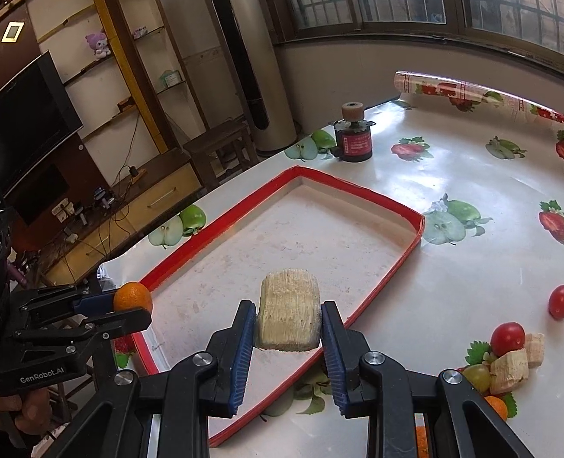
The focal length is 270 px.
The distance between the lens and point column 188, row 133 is 197.3 centimeters.
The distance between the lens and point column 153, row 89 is 158.5 centimeters.
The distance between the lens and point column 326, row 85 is 169.3 centimeters.
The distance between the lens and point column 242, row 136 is 155.0 centimeters.
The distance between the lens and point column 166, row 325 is 26.4 centimeters.
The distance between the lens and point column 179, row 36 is 155.8 centimeters.
